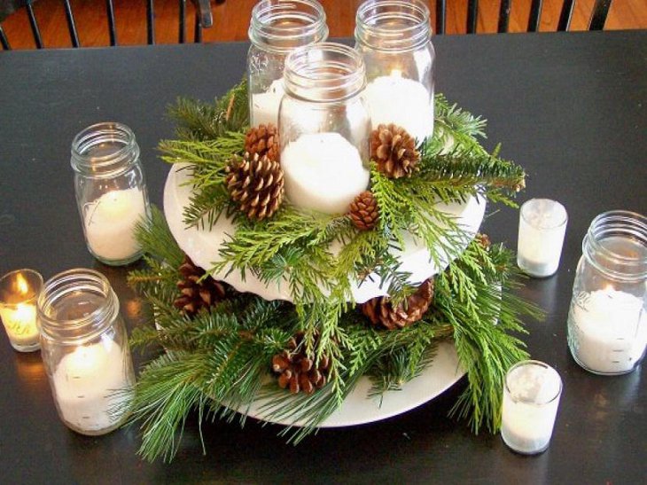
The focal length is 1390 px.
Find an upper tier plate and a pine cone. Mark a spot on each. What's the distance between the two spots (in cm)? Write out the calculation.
Upper tier plate: at (252, 284), depth ≈ 126.5 cm
Pine cone: at (399, 312), depth ≈ 130.3 cm
Difference across the image ≈ 13.8 cm
Depth difference = 130.3 − 126.5 = 3.8 cm
Distance = √(difference across the image² + depth difference²) = √(13.8² + 3.8²) = 14.3 cm
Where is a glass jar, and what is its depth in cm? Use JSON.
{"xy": [323, 128], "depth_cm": 126.2}
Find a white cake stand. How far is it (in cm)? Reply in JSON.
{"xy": [361, 292], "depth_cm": 125.0}
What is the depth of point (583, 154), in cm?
163.0
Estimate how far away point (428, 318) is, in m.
1.341
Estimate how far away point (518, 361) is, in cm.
131.7
